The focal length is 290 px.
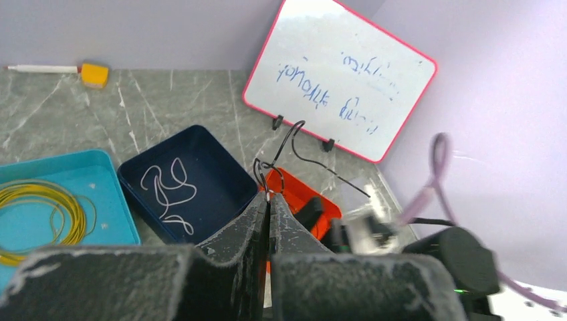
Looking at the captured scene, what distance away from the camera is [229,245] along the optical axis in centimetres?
7.8

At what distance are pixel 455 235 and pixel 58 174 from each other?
0.555 metres

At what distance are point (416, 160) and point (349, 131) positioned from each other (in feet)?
0.717

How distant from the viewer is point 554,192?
1.910ft

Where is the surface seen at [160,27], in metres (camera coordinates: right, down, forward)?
(-0.246, -0.271, 0.574)

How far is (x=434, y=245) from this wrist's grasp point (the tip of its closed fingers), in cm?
18.4

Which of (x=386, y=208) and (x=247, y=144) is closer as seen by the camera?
(x=247, y=144)

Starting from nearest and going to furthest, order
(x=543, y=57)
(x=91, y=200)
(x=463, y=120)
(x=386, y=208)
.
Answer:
1. (x=91, y=200)
2. (x=543, y=57)
3. (x=463, y=120)
4. (x=386, y=208)

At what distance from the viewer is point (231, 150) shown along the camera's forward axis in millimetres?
639

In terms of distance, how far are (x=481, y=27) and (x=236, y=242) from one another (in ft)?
2.544

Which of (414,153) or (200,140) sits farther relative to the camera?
(414,153)

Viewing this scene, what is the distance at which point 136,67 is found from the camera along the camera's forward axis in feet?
2.062

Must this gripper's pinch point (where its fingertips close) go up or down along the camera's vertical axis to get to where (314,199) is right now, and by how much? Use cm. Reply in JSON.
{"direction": "down", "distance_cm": 2.2}

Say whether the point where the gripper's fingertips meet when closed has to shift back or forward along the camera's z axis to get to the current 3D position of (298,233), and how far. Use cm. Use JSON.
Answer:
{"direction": "back", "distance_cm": 6.1}

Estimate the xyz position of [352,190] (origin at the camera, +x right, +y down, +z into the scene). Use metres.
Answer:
(0.181, 0.073, 0.755)

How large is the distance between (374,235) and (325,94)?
52.9cm

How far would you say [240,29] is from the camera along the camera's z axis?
666 mm

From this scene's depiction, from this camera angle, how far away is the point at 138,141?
551 mm

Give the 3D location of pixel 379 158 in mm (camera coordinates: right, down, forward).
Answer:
(265, -11, 792)

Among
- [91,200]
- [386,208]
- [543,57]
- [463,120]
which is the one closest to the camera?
[91,200]

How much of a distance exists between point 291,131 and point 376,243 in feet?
1.712

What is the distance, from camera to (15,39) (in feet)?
1.563

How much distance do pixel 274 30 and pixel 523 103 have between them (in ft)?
1.805

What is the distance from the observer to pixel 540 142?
1.916ft

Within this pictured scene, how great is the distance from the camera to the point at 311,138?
779mm

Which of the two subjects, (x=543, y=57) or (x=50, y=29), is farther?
(x=543, y=57)

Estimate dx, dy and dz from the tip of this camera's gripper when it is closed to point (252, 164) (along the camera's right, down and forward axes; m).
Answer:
(-0.062, -0.013, 0.500)
